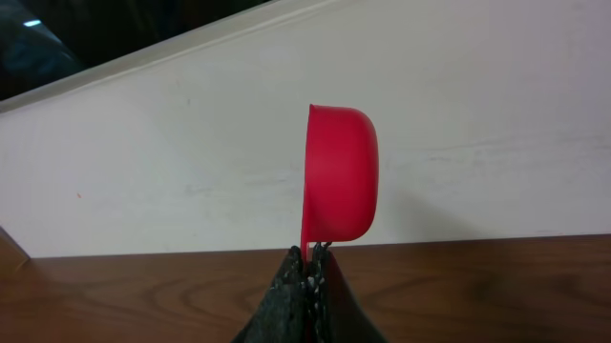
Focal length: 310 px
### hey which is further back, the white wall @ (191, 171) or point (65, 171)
point (65, 171)

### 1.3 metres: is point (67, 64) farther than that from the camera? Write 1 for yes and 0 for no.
0

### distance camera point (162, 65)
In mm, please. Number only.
428

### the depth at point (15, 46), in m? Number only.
0.631

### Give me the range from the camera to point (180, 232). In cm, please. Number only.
60.1

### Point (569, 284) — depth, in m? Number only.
0.352

